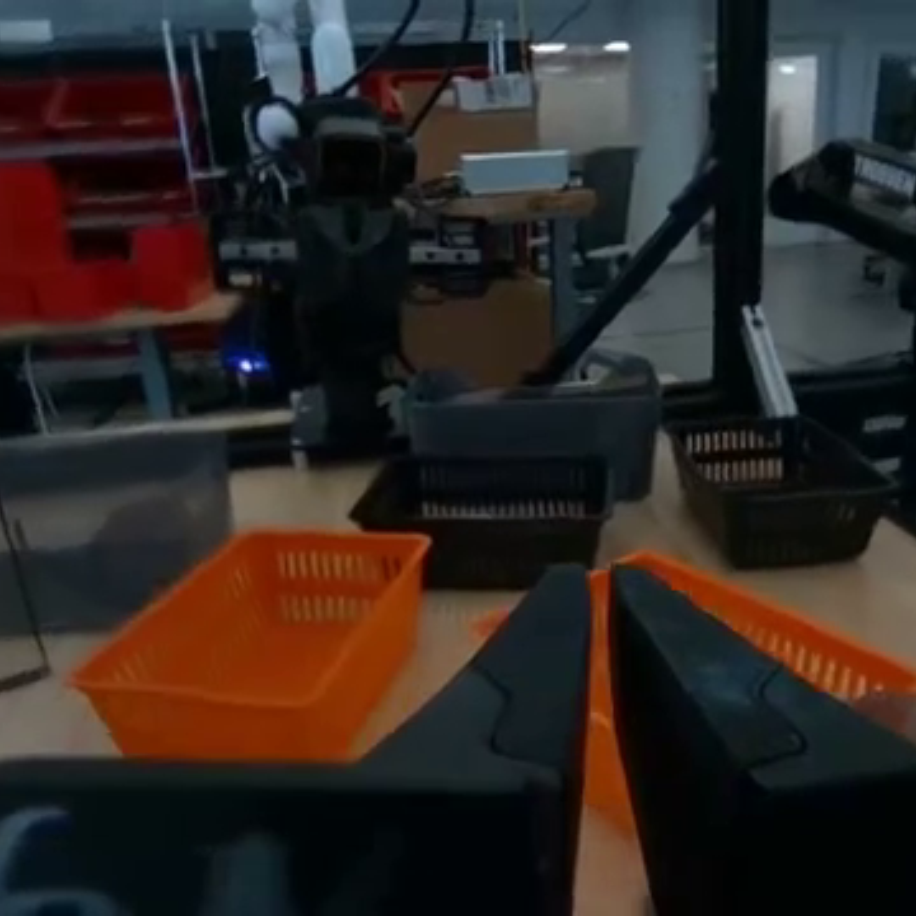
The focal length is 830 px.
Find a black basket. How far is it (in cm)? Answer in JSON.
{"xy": [525, 533], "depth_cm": 49.5}
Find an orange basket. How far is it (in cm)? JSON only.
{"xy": [242, 675], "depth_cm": 43.9}
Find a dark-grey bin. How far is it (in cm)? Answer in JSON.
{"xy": [136, 507], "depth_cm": 49.5}
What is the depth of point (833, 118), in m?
4.25
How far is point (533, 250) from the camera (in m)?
2.68
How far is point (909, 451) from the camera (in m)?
0.86
